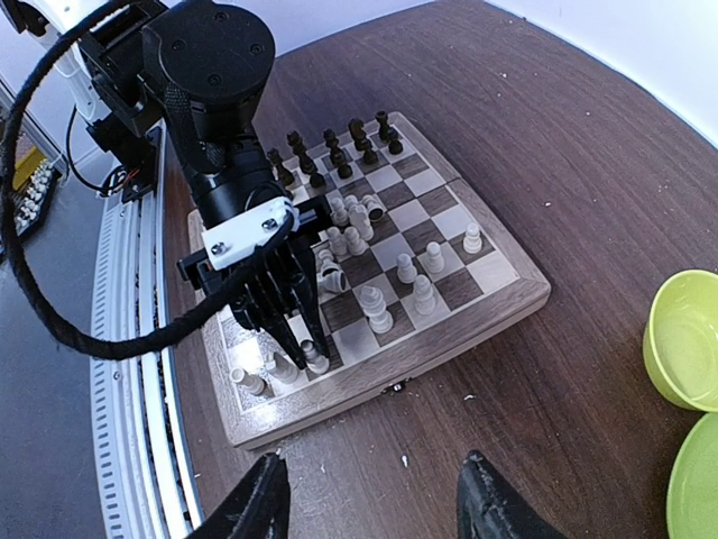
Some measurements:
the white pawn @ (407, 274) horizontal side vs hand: Right
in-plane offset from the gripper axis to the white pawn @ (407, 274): 3 centimeters right / 4 centimeters down
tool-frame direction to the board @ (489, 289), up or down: Down
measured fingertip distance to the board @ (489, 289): 22 centimeters
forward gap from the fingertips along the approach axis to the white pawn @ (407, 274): 21 centimeters
